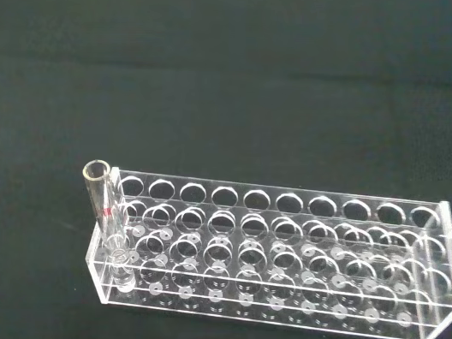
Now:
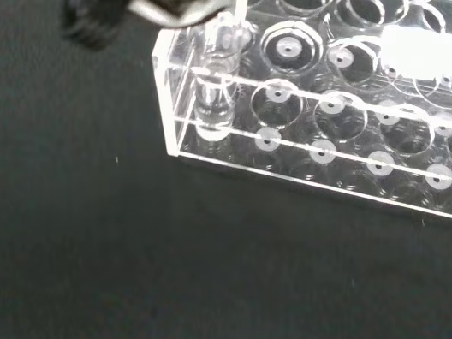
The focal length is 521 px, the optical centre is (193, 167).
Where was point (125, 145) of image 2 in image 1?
[80, 298]
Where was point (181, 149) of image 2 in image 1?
[109, 300]
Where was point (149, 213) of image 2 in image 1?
[92, 337]
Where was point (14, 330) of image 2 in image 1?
out of view
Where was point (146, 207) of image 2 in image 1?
[91, 333]
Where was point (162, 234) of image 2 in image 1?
out of view
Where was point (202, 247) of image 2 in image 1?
out of view
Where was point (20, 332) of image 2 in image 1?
out of view
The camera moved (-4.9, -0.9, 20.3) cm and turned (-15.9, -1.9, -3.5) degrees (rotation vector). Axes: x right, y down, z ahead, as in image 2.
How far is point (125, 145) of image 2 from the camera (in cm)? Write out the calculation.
In image 1: (80, 298)
Lens distortion: small
With the camera's turn undone = (80, 298) rotated by (15.9, 1.9, 3.5) degrees = (98, 144)
Parallax in x = 98 − 125 = -27 px
Pixels from centre = 98 − 193 = -95 px
Depth = (focal length × move right − pixels from centre × move ahead) / parallax = (521 × (-4.9) − (-95) × 20.3) / (-27) = (-2552.9 − (-1928.5)) / (-27) = -624.4 / (-27) = 23.1 cm
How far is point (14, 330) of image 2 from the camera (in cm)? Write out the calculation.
In image 1: out of view, so can't triangulate
Depth by eye ≈ 20.5 cm
